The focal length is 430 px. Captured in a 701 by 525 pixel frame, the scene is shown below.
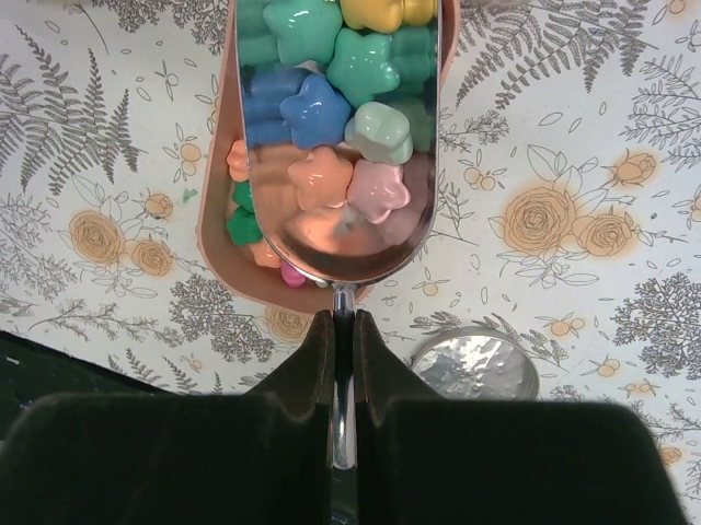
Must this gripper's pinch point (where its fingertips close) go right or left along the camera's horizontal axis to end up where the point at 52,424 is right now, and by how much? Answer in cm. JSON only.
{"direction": "left", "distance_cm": 2.2}

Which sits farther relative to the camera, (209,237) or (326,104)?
(209,237)

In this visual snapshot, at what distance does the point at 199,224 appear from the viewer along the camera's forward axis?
0.232 meters

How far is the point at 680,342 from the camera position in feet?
0.900

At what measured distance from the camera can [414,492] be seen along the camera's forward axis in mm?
30

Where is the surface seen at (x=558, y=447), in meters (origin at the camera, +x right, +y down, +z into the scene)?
(0.016, 0.014, 0.032)

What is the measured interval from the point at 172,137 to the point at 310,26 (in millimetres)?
173

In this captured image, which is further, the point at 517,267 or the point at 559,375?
the point at 559,375

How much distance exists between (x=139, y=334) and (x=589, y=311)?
1.048 ft

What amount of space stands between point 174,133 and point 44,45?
3.42 inches

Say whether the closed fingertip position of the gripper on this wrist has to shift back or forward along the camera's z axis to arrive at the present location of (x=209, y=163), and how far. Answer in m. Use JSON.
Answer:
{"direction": "forward", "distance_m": 0.069}

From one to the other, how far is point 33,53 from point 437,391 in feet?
1.099

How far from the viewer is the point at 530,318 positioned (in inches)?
11.04

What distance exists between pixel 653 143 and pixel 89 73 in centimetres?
32.1

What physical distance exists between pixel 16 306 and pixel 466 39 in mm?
369

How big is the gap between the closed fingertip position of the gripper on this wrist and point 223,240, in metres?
0.135

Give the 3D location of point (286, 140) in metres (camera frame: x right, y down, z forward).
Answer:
(-0.019, -0.038, 0.129)

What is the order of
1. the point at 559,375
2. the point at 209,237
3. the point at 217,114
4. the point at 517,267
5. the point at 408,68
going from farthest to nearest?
the point at 559,375 → the point at 517,267 → the point at 209,237 → the point at 217,114 → the point at 408,68

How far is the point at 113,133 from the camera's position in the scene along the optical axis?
26.4 cm

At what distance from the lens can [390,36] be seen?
0.119 m

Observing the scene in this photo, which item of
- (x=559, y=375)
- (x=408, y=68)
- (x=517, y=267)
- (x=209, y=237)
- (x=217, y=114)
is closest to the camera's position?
(x=408, y=68)

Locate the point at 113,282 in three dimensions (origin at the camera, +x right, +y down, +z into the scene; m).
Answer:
(-0.172, 0.011, 0.310)

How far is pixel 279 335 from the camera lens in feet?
1.019

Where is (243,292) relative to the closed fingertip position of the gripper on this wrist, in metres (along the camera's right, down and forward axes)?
(-0.060, -0.005, 0.099)

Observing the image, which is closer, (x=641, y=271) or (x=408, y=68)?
(x=408, y=68)

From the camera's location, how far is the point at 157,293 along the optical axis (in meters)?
0.309

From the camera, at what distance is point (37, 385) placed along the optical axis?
1.201 feet
